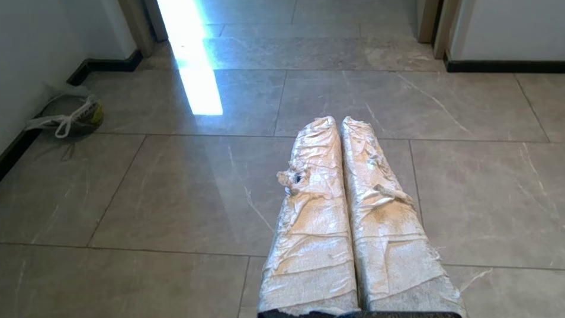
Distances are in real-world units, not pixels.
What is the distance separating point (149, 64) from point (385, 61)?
0.92 m

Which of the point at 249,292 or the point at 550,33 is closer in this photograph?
the point at 249,292

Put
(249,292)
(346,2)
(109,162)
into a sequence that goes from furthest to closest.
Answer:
1. (346,2)
2. (109,162)
3. (249,292)

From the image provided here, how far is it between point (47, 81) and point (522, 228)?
1.49 meters

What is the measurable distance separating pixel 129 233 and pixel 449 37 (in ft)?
3.97

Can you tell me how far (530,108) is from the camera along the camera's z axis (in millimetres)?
1181

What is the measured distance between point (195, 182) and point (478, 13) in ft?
3.41

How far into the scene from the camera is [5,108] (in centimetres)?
115.5

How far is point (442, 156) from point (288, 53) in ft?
2.46

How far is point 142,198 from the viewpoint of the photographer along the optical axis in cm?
104.6

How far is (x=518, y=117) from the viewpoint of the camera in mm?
1159

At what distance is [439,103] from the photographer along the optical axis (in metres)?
1.23

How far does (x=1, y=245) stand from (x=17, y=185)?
207mm

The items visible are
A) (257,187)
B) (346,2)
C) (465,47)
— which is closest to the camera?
(257,187)

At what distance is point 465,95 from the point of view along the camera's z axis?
1252 mm

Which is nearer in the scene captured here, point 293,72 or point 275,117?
point 275,117

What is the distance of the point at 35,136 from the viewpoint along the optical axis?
1.26 m

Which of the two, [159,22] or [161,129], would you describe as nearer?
[161,129]

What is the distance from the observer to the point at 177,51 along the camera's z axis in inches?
62.30

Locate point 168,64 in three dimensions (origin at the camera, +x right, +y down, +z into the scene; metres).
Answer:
(-0.449, -0.369, 1.518)

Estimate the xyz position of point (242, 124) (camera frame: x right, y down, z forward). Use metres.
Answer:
(-0.129, -0.109, 1.226)

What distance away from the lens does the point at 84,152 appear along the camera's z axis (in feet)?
3.93

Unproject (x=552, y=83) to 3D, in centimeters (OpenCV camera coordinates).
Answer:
(93.9, -26.1, 126.7)
